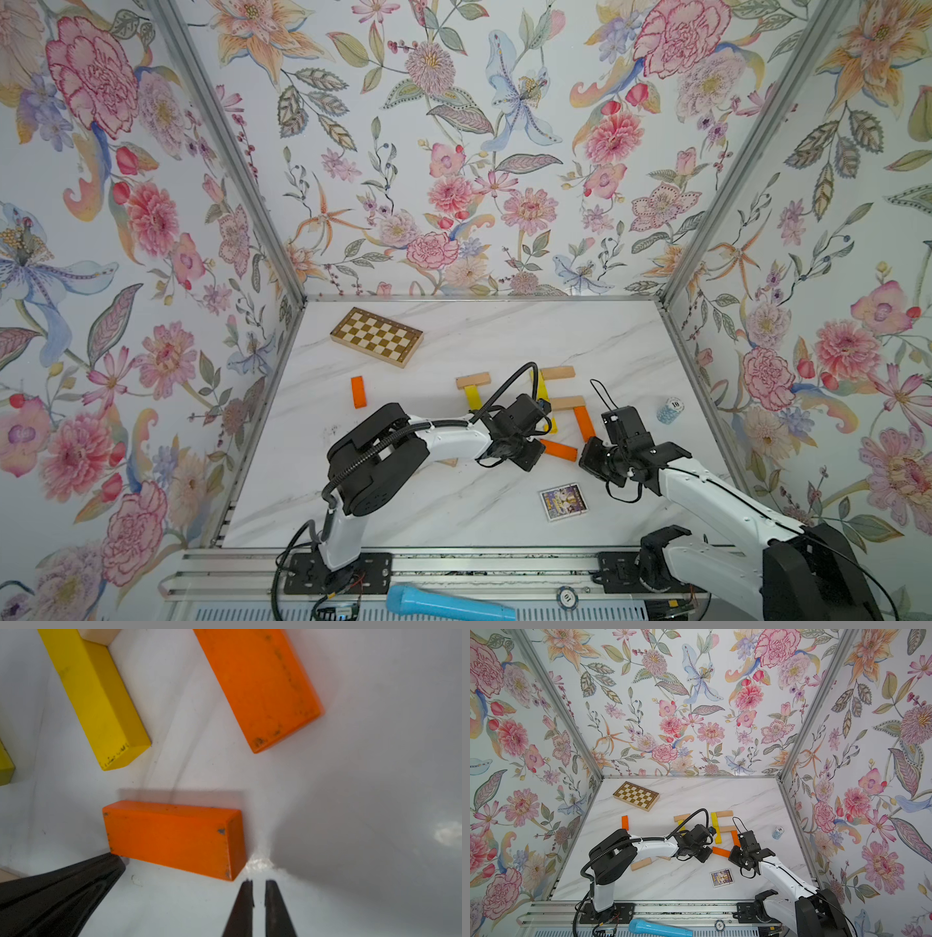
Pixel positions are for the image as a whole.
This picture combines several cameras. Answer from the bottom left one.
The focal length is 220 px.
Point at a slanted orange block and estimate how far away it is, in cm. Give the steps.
Pixel: (249, 664)
Endpoints: (212, 668), (285, 632)
Span in pixels = √((285 - 212)² + (668 - 632)²) = 81 px
Physical span ≈ 3.0 cm
Depth = focal length × physical span / span in pixels = 220 × 3.0 / 81 = 8.1 cm
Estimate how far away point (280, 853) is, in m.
0.10
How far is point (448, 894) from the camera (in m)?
0.08
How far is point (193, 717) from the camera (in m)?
0.11
